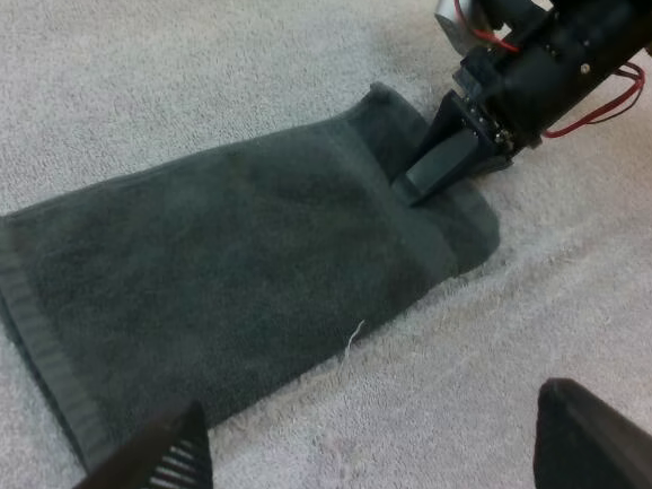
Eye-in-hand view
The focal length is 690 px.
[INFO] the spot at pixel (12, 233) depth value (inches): 12.8
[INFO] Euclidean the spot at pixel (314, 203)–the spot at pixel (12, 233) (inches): 6.0
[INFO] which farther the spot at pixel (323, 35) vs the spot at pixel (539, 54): spot at pixel (323, 35)
